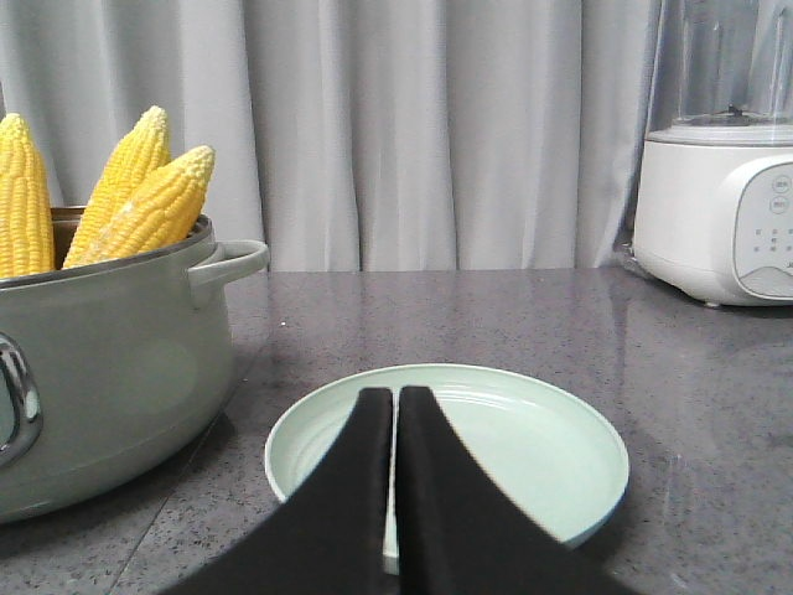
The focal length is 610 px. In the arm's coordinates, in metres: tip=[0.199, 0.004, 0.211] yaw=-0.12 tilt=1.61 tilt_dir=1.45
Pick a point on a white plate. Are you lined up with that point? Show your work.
White plate: at (554, 455)
Spot straight below the gripper: below the image
Gap right in the image ≈ 0.098 m
Gap up in the image ≈ 0.202 m
Image right, in the arm's axes = (cos(yaw), sin(yaw)) = (cos(-0.12), sin(-0.12)) = (0.993, -0.120)
Image up, in the arm's axes = (-sin(yaw), cos(yaw)) = (0.120, 0.993)
Move = gap right * image right + gap up * image up = 0.098 * (0.993, -0.120) + 0.202 * (0.120, 0.993) = (0.122, 0.189) m
Goal = tip + move = (0.199, 0.004) + (0.122, 0.189) = (0.321, 0.193) m
Length of the move = sqrt(0.122^2 + 0.189^2) = 0.225 m
Lined up (within 0.02 m)? 0.225 >= 0.02, so no
